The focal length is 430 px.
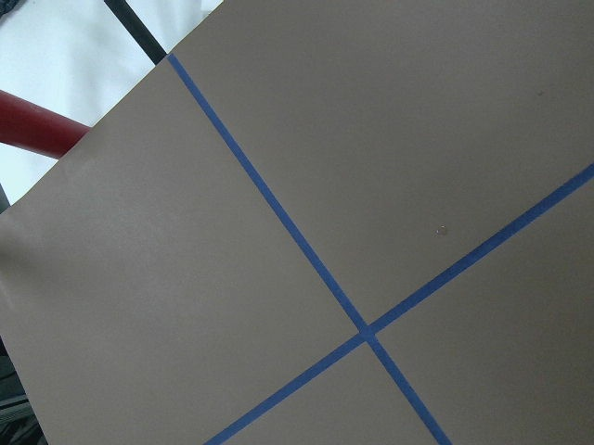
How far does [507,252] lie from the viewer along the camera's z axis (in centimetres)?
38.5

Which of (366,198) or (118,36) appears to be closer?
(366,198)

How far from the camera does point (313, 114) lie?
457mm

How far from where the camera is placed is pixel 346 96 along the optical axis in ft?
1.468

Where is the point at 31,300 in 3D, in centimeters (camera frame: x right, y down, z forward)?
(-34.2, 9.7, 55.3)

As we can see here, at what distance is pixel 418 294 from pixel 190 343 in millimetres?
250

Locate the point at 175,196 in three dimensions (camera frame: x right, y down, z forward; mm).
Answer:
(-141, -34, 501)

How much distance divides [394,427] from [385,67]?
13.81 inches

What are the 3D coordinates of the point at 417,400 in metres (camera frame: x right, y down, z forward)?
(0.110, 0.162, 0.396)

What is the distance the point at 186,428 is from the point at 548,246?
1.330 feet

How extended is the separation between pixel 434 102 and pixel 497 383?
265 mm

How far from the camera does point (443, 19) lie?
0.424 m

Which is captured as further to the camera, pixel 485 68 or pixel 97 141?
pixel 97 141

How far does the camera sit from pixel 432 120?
0.418m

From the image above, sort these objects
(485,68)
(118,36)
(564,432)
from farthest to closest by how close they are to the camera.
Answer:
1. (118,36)
2. (485,68)
3. (564,432)

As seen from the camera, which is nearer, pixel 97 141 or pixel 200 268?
pixel 200 268

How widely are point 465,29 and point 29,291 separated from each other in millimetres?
595

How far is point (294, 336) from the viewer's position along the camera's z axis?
43.9 cm

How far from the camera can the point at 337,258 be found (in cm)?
43.3

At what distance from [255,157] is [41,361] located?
37.4 cm

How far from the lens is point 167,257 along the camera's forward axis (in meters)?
0.496

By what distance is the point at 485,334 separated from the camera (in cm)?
38.4

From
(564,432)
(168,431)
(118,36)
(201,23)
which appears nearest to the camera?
(564,432)
